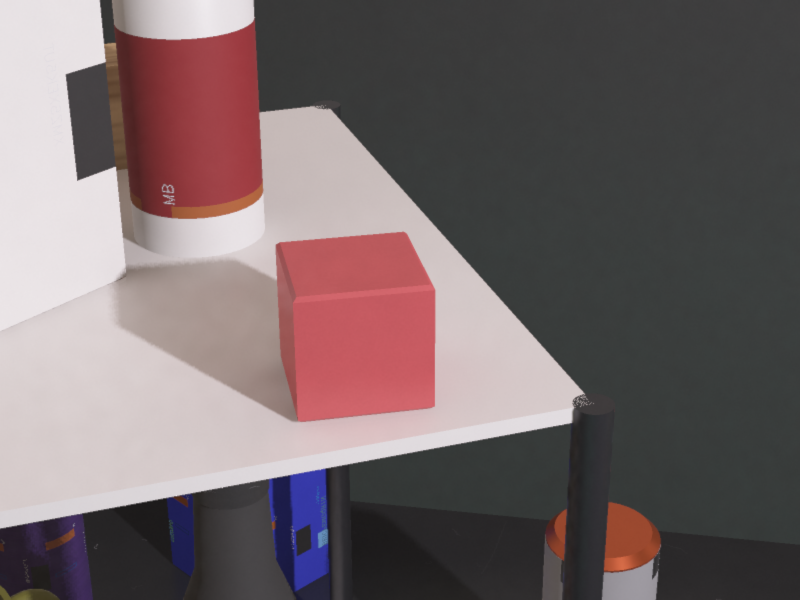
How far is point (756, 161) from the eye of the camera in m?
1.129

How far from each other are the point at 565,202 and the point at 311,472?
420 mm

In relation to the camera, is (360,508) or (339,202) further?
(360,508)

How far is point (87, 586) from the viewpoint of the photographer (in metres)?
0.823

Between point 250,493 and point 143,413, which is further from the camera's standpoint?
point 250,493

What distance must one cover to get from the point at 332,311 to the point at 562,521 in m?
0.312

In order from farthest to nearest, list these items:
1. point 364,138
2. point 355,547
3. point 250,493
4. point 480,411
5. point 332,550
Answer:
1. point 364,138
2. point 355,547
3. point 332,550
4. point 250,493
5. point 480,411

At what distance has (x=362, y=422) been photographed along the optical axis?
1.393ft

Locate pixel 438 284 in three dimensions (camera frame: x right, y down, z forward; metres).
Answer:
(0.013, -0.005, 0.506)

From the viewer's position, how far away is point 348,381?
42.1cm

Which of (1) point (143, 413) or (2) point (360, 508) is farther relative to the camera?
(2) point (360, 508)

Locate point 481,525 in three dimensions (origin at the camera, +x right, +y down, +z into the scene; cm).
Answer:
(5.1, 14.0, 91.8)

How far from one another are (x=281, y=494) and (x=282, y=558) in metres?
0.043

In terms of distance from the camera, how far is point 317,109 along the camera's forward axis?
0.670m

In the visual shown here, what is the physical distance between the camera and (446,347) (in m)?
0.465

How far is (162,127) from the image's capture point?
506 mm

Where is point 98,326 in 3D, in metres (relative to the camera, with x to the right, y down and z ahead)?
(-0.098, 0.009, 0.479)

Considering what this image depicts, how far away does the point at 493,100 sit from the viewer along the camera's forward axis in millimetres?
1145

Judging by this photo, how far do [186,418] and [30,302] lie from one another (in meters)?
0.087

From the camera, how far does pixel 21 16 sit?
17.61 inches

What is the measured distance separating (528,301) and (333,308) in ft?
2.676

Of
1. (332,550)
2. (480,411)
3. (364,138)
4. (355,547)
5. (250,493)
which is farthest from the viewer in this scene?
(364,138)

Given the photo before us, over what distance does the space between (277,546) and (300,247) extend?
1.408ft
